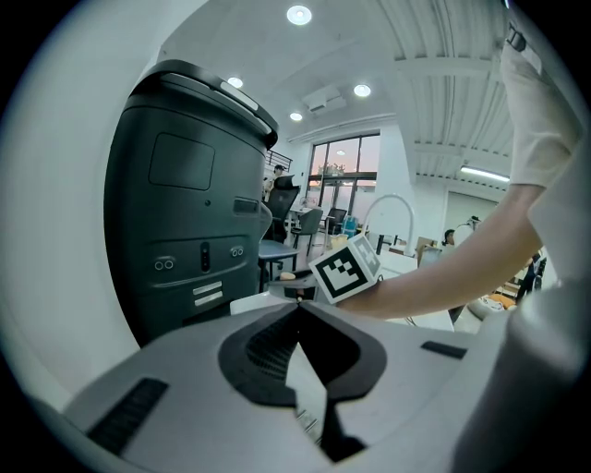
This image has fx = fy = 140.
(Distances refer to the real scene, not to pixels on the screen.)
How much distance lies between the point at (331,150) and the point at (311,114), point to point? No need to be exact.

About 2.0 metres.

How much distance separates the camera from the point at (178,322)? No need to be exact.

About 0.3 metres.

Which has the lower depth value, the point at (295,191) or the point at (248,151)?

The point at (248,151).

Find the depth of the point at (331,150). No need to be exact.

About 6.4 metres.

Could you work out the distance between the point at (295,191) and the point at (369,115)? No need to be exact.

About 5.1 metres.

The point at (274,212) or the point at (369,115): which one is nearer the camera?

The point at (274,212).

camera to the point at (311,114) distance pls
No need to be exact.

About 5.0 metres.

